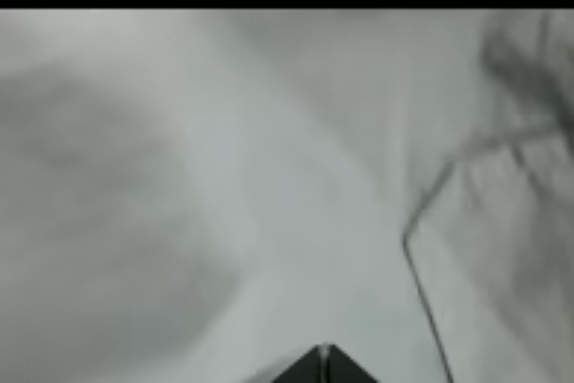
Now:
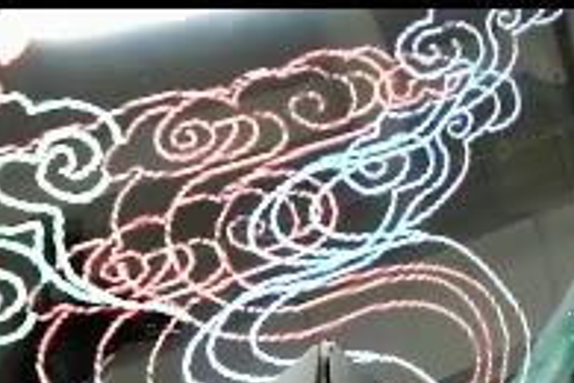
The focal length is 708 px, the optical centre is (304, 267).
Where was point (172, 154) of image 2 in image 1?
out of view
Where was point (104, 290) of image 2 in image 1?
out of view
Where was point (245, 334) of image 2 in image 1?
out of view
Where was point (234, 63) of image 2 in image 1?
out of view
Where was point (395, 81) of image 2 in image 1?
out of view
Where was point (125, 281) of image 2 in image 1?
out of view
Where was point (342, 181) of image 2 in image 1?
out of view
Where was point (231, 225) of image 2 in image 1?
out of view
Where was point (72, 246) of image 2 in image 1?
out of view
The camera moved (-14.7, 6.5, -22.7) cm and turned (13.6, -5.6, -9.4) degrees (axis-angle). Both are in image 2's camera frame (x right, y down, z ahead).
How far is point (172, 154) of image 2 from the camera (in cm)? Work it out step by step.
Match in image 1: out of view, so can't triangulate
Depth by eye ≈ 36.2 cm
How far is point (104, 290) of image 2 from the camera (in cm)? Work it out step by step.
Match in image 1: out of view, so can't triangulate
Depth by eye ≈ 35.2 cm
